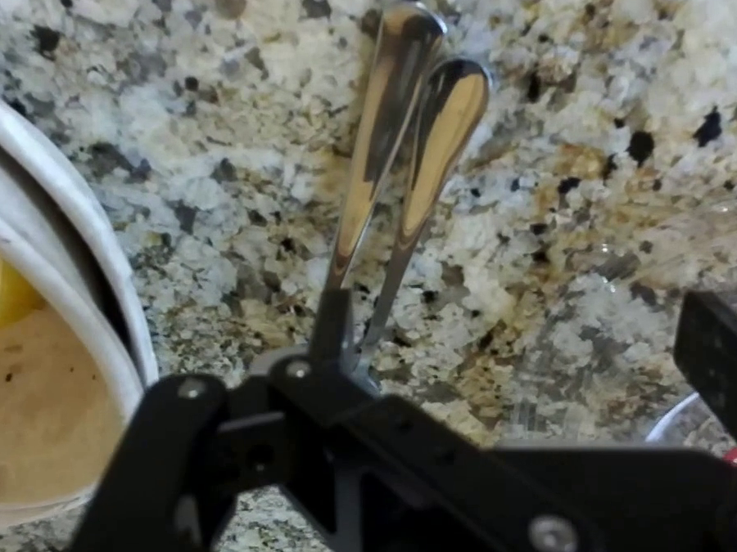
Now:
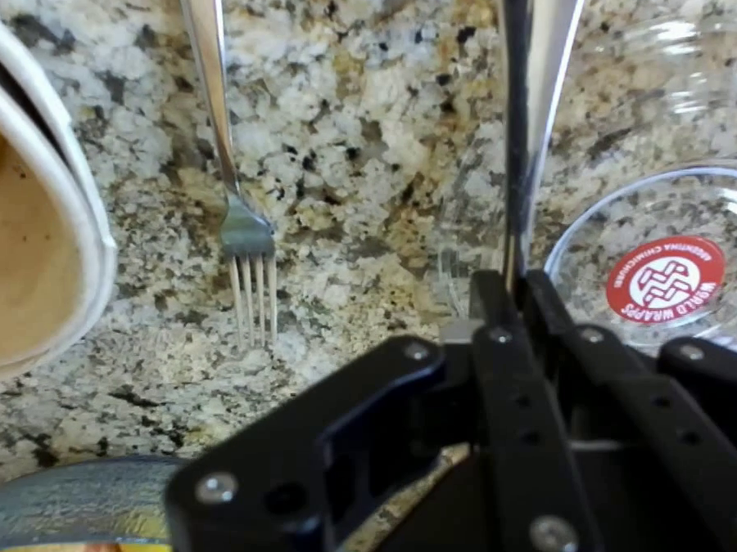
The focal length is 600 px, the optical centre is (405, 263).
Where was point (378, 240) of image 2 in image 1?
[448, 386]
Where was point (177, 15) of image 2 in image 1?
[258, 151]
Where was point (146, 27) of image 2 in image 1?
[225, 161]
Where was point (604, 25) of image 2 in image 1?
[728, 184]
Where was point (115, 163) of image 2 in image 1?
[175, 290]
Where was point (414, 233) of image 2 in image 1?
[489, 381]
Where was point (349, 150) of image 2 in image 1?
[426, 292]
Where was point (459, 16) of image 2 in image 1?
[563, 167]
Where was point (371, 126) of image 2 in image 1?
[453, 270]
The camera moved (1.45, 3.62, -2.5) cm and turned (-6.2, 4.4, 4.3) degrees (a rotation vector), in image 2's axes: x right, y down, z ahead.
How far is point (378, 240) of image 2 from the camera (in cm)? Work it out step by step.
Match in image 1: (448, 386)
Lens distortion: small
Corrected for the turn = (448, 386) rotated by (6.2, -4.4, -4.3) degrees = (408, 318)
Disparity in y = 318 − 240 = 78 px
Pixels from centre = 318 − 263 = 55 px
Depth = (focal length × move down − pixels from centre × move ahead) / disparity = (600 × 3.62 − 55 × (-2.5)) / 78 = (2172 − (-137.5)) / 78 = 2309.5 / 78 = 29.6 cm
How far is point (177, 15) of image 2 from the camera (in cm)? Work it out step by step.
Match in image 1: (258, 151)
Lens distortion: small
Corrected for the turn = (258, 151) rotated by (6.2, -4.4, -4.3) degrees = (193, 93)
Disparity in y = 93 − 15 = 78 px
Pixels from centre = 93 − 263 = -170 px
Depth = (focal length × move down − pixels from centre × move ahead) / disparity = (600 × 3.62 − (-170) × (-2.5)) / 78 = (2172 − 425) / 78 = 1747 / 78 = 22.4 cm
